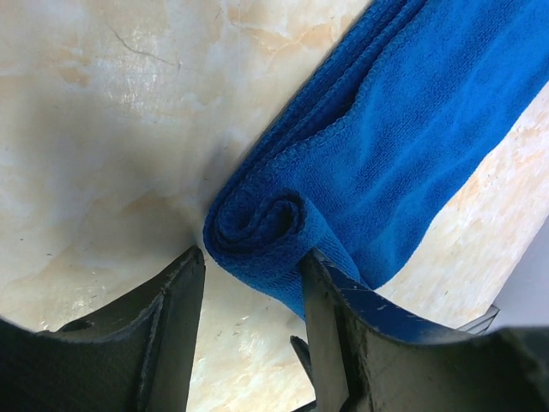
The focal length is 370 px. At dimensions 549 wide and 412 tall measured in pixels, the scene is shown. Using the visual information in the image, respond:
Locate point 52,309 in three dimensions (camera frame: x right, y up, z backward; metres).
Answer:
(-0.074, -0.035, -0.118)

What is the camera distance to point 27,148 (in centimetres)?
9.3

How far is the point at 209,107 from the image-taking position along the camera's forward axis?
12.3 centimetres

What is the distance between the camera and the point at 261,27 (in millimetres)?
123

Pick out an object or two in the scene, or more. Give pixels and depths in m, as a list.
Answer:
- small roll [262,226]: 0.145 m

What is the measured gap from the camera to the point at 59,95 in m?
0.092

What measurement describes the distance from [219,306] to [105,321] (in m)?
0.106

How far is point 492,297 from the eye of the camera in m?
0.616

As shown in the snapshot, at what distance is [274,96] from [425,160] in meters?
0.112

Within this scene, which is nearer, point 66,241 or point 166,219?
point 66,241

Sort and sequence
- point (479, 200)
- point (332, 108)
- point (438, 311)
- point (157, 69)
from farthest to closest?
point (438, 311)
point (479, 200)
point (332, 108)
point (157, 69)

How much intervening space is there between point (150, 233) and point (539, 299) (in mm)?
756

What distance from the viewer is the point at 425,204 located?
23.6 cm

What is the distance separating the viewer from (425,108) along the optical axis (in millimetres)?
187

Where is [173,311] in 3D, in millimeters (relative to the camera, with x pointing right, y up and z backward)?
(-25, -26, -88)

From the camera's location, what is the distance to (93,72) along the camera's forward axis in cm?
9.5

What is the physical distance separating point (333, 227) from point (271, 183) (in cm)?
5.2

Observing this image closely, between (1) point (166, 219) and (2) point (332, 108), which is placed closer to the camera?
(1) point (166, 219)
